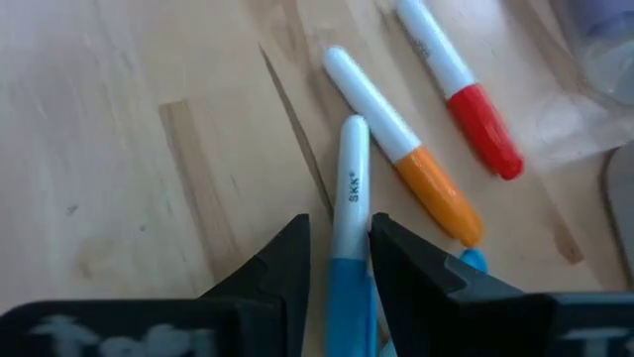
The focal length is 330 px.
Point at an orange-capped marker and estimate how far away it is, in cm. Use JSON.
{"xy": [439, 194], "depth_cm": 11.2}
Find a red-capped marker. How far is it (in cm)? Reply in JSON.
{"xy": [472, 108], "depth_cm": 12.3}
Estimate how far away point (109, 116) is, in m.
0.112
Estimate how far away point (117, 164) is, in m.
0.108
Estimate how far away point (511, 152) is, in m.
0.121
